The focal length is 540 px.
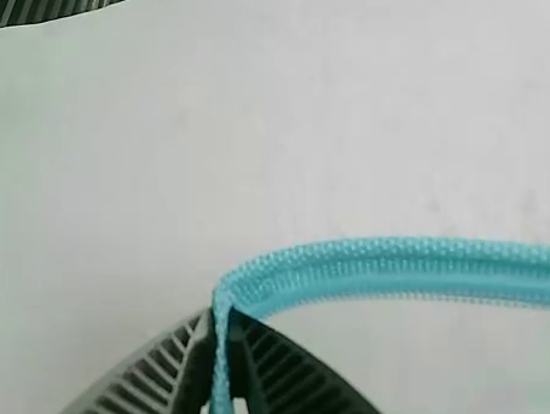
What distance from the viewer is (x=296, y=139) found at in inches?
13.45

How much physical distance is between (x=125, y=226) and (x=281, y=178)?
0.359ft

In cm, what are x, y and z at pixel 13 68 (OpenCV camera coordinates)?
(-21.4, -11.3, 44.2)

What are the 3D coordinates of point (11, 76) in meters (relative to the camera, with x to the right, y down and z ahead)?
(-0.215, -0.106, 0.440)

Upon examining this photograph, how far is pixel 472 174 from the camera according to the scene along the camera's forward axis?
30.2 centimetres

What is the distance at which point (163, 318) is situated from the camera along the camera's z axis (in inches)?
12.76

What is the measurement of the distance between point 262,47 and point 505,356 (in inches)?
9.53

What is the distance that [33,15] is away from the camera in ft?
2.272

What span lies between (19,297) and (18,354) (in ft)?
0.124

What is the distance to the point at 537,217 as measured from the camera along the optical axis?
0.283 meters

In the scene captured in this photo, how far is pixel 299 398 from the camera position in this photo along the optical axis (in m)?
0.096

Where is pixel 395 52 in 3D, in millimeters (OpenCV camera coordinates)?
(74, -95, 341)

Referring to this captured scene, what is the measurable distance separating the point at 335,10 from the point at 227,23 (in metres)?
0.078

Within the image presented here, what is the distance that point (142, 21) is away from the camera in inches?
16.43

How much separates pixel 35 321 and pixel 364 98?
0.834 feet

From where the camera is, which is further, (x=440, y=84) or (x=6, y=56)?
(x=6, y=56)

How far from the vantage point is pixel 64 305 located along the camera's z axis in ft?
1.147

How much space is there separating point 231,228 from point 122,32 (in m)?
0.194

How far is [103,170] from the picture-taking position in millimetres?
378

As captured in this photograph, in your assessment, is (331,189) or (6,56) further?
(6,56)
